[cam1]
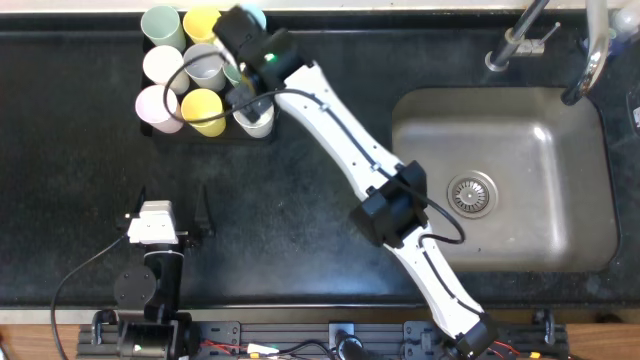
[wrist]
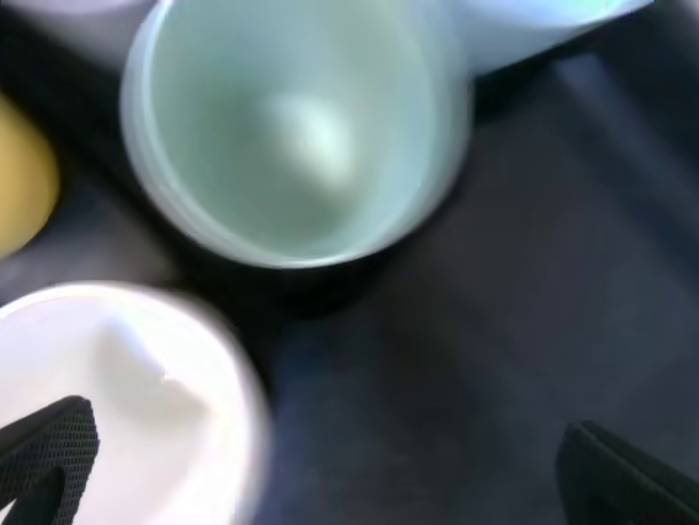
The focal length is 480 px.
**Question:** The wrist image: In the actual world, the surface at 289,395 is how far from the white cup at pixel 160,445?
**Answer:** That's roughly 5.3cm.

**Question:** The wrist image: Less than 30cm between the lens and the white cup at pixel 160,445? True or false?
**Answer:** True

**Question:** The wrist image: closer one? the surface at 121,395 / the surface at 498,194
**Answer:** I'd say the surface at 121,395.

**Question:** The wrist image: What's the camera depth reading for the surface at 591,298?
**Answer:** Roughly 22.2cm from the viewpoint.

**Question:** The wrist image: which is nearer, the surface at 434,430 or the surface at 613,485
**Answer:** The surface at 613,485 is nearer the lens.

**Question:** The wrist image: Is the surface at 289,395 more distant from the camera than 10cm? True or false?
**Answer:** True

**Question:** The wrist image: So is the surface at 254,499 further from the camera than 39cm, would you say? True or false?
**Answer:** False

